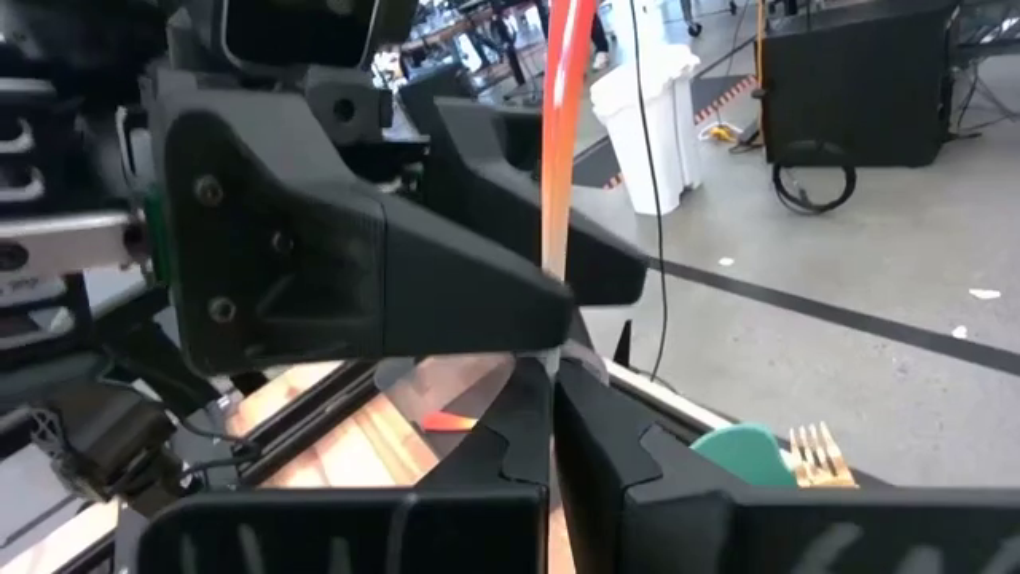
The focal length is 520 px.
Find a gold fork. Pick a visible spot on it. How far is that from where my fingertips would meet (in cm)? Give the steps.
Where the fingertips would meet: at (556, 377), depth ≈ 10.9 cm
Gold fork: at (819, 464), depth ≈ 28.9 cm
Forward = object depth − fingertip depth = 28.9 − 10.9 = 18.0 cm
Right of the fingertips ≈ 16.7 cm
Down from the fingertips ≈ 8.1 cm
Straight-line distance = √(forward² + right² + down²) = √(18.0² + 16.7² + 8.1²) = 25.9 cm
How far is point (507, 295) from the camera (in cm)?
9.1
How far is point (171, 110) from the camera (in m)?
0.092
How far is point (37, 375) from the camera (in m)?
0.103
